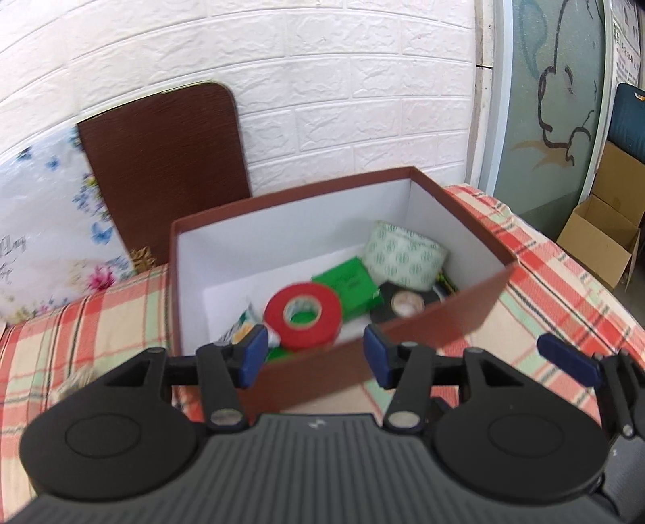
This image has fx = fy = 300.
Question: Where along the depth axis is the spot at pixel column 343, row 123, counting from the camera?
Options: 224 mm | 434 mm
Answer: 434 mm

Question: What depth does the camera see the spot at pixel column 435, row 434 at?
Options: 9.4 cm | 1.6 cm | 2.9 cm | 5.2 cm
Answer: 5.2 cm

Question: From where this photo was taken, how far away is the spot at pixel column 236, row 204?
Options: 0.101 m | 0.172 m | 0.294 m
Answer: 0.294 m

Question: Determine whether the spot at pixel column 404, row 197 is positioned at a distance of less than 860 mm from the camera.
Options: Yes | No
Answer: Yes

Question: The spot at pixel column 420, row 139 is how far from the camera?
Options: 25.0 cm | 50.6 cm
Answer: 50.6 cm

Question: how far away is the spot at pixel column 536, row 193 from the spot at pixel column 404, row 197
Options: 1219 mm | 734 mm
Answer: 734 mm

